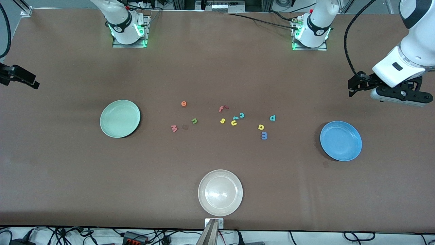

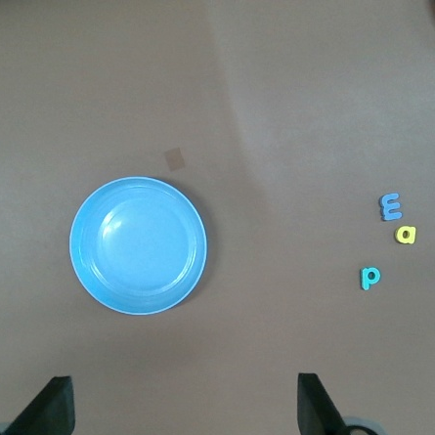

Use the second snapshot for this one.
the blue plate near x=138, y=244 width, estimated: 20 centimetres
